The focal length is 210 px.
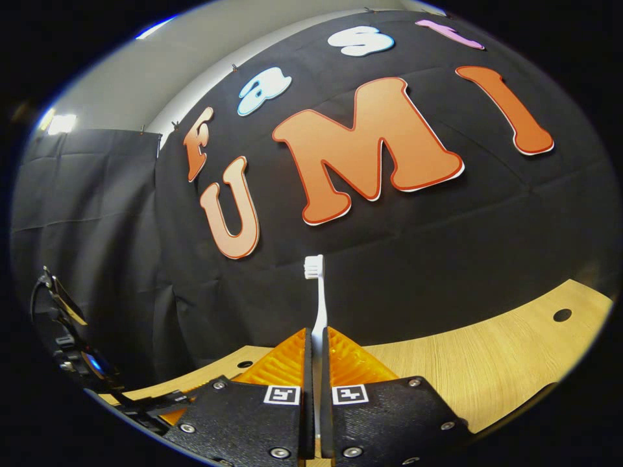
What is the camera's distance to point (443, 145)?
0.953 feet

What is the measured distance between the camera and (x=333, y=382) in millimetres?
72

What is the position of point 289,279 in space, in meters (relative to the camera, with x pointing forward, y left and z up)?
(0.515, 0.057, -0.132)

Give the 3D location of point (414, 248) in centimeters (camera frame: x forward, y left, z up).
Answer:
(35.6, -19.3, -3.2)

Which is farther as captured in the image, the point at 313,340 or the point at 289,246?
the point at 289,246

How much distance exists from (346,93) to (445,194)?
0.332 m

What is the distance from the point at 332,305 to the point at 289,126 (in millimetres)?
498

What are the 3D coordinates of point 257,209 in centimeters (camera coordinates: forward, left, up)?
(53.5, 14.1, 7.1)

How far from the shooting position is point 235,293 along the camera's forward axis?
63.5cm

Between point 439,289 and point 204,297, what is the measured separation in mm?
784

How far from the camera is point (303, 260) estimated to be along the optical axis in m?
0.483

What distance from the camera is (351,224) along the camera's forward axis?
410 mm

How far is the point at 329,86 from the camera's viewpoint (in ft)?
1.275

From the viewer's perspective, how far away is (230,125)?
584mm

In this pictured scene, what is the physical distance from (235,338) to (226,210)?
534 millimetres

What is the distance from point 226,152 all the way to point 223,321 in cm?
68.5

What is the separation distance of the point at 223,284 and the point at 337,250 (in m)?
0.459

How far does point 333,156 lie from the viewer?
0.401 meters

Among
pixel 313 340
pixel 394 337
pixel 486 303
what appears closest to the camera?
pixel 313 340

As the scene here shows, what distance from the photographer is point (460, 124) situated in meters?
0.262

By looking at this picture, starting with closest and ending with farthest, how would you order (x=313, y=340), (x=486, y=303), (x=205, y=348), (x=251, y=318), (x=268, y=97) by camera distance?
(x=313, y=340)
(x=486, y=303)
(x=268, y=97)
(x=251, y=318)
(x=205, y=348)

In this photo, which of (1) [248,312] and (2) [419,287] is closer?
(2) [419,287]

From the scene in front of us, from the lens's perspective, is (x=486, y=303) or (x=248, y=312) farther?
(x=248, y=312)
